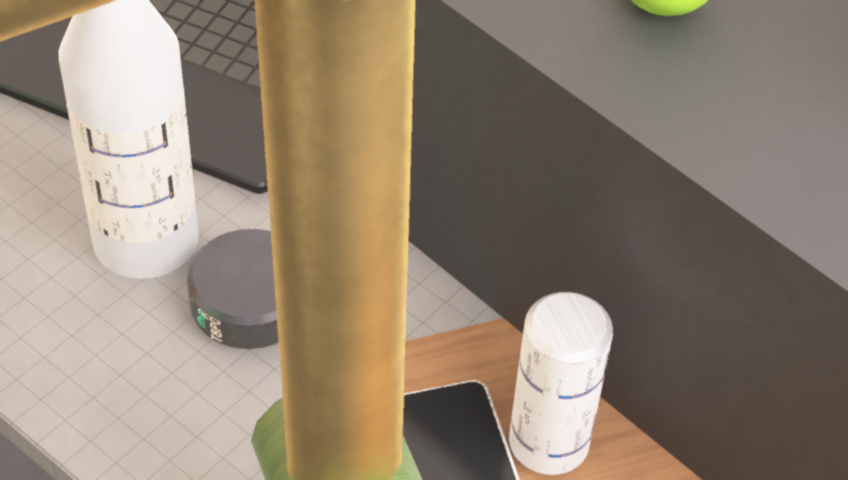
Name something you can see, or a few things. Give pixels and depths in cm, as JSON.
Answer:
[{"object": "can", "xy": [559, 382], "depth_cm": 101.1}]

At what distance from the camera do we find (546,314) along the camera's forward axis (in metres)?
1.01

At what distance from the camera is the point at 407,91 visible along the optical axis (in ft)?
2.23

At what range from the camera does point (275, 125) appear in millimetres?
681

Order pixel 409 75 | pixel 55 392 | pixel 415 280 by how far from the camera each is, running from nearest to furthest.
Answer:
pixel 409 75
pixel 55 392
pixel 415 280

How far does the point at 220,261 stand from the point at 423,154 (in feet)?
0.52

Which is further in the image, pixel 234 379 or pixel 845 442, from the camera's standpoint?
pixel 234 379

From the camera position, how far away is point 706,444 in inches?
42.18

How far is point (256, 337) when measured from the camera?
3.739ft

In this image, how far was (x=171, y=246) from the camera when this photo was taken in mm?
1175

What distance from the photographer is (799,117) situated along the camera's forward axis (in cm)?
96.9

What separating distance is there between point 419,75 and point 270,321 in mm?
196

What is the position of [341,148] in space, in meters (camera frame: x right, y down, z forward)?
(-0.033, -0.037, 0.675)

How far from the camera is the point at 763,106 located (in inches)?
38.31

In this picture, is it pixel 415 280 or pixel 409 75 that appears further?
pixel 415 280

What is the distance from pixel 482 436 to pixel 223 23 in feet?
1.42

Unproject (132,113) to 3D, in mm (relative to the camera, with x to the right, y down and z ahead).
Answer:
(-185, -80, 1062)

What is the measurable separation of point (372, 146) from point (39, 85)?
26.58 inches
